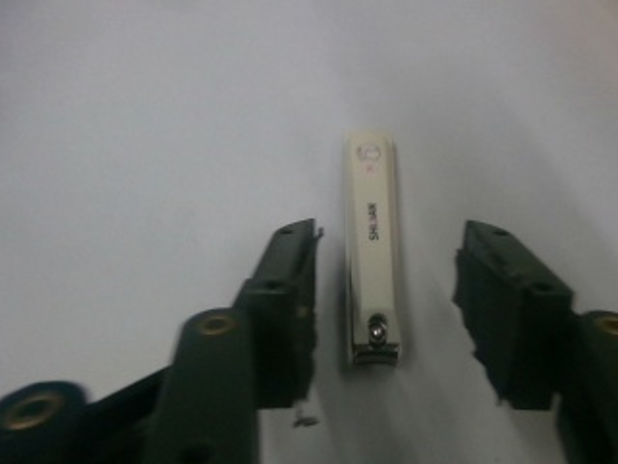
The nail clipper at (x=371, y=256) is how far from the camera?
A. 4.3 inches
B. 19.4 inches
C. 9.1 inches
A. 4.3 inches

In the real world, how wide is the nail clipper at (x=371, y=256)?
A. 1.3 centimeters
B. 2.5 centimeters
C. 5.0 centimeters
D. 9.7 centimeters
A. 1.3 centimeters

